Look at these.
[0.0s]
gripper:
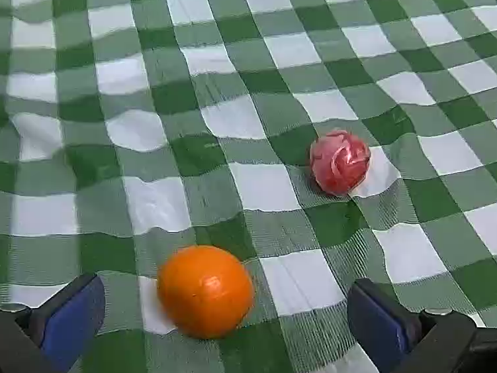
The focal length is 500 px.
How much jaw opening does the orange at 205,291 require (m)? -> 0.034
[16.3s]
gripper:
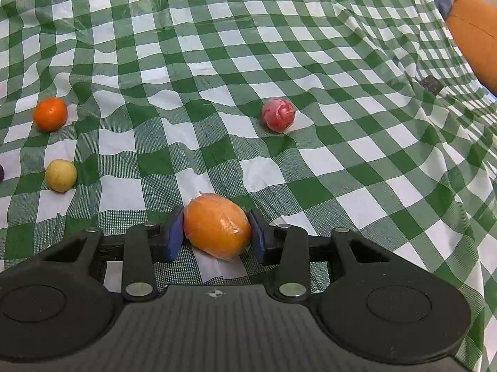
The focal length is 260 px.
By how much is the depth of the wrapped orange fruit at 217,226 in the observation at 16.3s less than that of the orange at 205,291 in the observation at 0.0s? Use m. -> 0.054
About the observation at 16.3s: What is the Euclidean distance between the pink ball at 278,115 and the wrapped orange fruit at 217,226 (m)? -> 0.137
